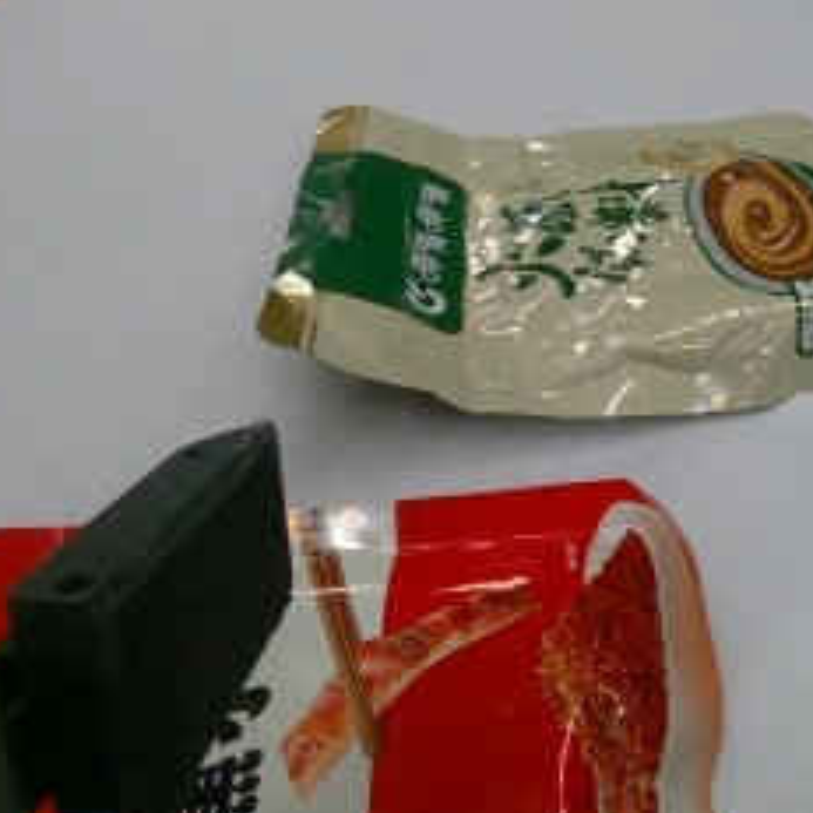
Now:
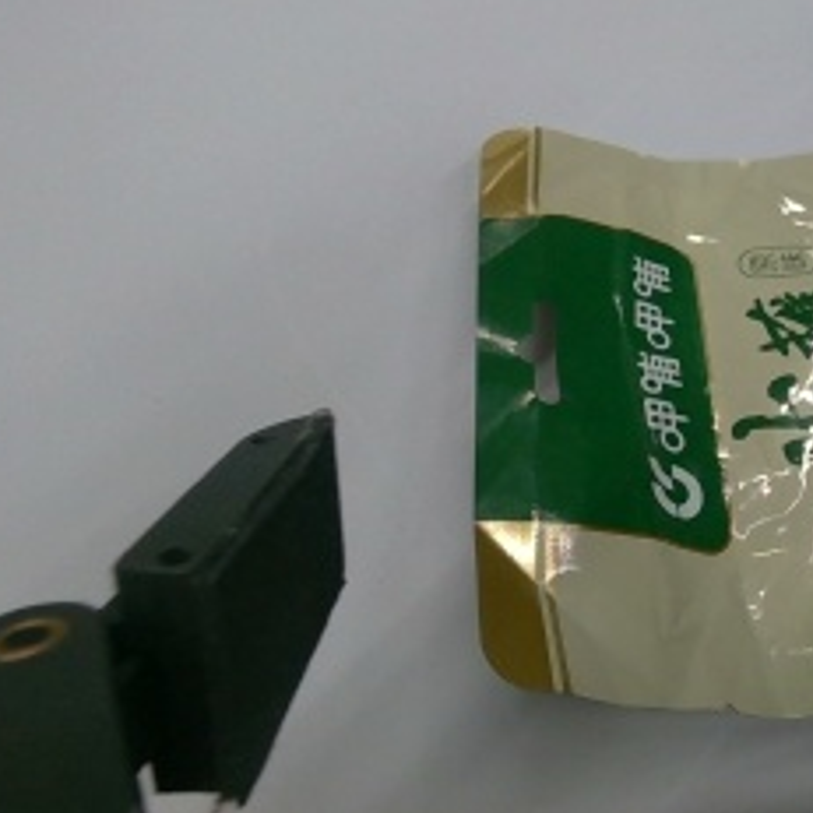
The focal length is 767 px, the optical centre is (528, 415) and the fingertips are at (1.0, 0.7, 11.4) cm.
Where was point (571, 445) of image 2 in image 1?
[349, 260]
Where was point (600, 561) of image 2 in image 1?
[351, 310]
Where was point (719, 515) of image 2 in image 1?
[457, 317]
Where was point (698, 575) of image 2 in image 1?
[430, 337]
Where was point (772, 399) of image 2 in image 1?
[506, 256]
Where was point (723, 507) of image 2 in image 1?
[460, 313]
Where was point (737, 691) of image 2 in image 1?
[441, 388]
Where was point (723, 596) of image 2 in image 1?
[447, 351]
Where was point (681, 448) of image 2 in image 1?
[435, 280]
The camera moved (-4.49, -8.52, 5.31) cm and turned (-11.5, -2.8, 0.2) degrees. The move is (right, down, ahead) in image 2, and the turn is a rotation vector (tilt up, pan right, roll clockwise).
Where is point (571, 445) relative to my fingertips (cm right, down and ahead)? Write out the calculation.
In image 1: (349, 260)
Lens distortion: small
Corrected for the turn = (349, 260) rotated by (11.5, 2.8, -0.2) degrees = (377, 94)
Disparity in y = 94 − 445 = -351 px
Pixels from centre = 94 − 415 = -321 px
Depth = (focal length × move down − pixels from centre × move ahead) ÷ disparity = (767 × (-8.52) − (-321) × 5.31) ÷ (-351) = (-6534.84 − (-1704.51)) ÷ (-351) = -4830.33 ÷ (-351) = 13.8 cm
Right of the camera = (x − centre x) × depth ÷ focal length = (571 − 528) × 13.8 ÷ 767 = 0.8 cm
Down from the camera = (y − centre y) × depth ÷ focal length = (445 − 415) × 13.8 ÷ 767 = 0.5 cm
Offset = (right, down, depth) − fingertips = (0.8, 0.5, 13.8) − (1.0, 0.7, 11.4) = (-0.2, -0.2, 2.4) cm
Between the fingers? no
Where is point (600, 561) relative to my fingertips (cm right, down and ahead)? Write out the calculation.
In image 1: (351, 310)
Lens distortion: small
Corrected for the turn = (351, 310) rotated by (11.5, 2.8, -0.2) degrees = (382, 149)
Disparity in y = 149 − 561 = -412 px
Pixels from centre = 149 − 415 = -266 px
Depth = (focal length × move down − pixels from centre × move ahead) ÷ disparity = (767 × (-8.52) − (-266) × 5.31) ÷ (-412) = (-6534.84 − (-1412.46)) ÷ (-412) = -5122.38 ÷ (-412) = 12.4 cm
Right of the camera = (x − centre x) × depth ÷ focal length = (600 − 528) × 12.4 ÷ 767 = 1.2 cm
Down from the camera = (y − centre y) × depth ÷ focal length = (561 − 415) × 12.4 ÷ 767 = 2.4 cm
Offset = (right, down, depth) − fingertips = (1.2, 2.4, 12.4) − (1.0, 0.7, 11.4) = (0.2, 1.7, 1.0) cm
Between the fingers? no
